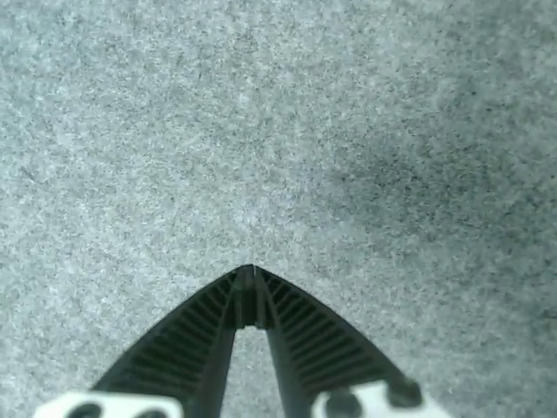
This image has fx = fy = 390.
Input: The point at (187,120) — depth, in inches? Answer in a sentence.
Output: It's about 7.4 inches away.
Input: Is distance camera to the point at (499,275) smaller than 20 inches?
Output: yes
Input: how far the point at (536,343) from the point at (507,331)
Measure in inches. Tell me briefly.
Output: Somewhere around 0.6 inches.
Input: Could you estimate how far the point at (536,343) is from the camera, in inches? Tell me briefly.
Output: About 7.8 inches from the camera.
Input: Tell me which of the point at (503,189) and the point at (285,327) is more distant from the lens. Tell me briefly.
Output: Looks like the point at (503,189).
